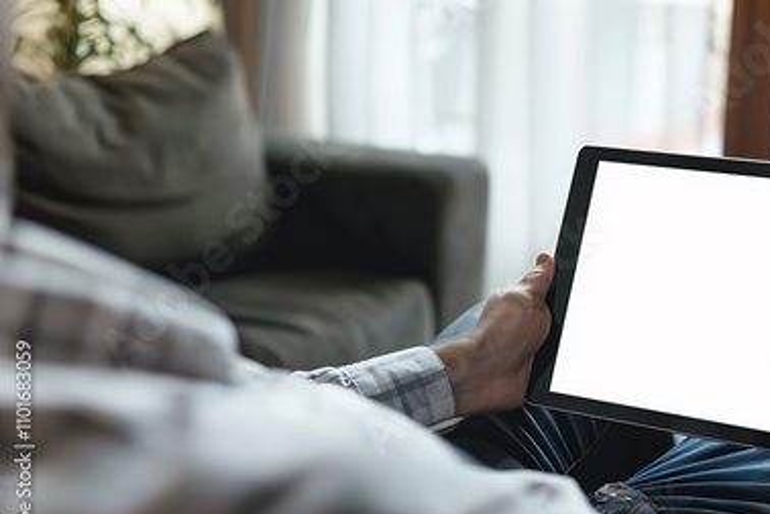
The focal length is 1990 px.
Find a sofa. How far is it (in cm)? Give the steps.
Location: (253, 209)
Opposite edges: (13, 111), (477, 294)
Span in pixels = sqrt((477 - 13)^2 + (294 - 111)^2) = 499 px
Actual span: about 92.7 cm
Distance from the camera = focal length * actual span / span in pixels = 1990 * 92.7 / 499 = 369.7 cm
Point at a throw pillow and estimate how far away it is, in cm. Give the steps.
Location: (147, 158)
Opposite edges: (15, 141), (265, 172)
Span in pixels = sqrt((265 - 15)^2 + (172 - 141)^2) = 252 px
Actual span: about 45.8 cm
Distance from the camera = focal length * actual span / span in pixels = 1990 * 45.8 / 252 = 361.7 cm
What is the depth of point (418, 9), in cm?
448.9
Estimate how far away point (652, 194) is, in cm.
234.6
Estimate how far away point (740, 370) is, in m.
2.277
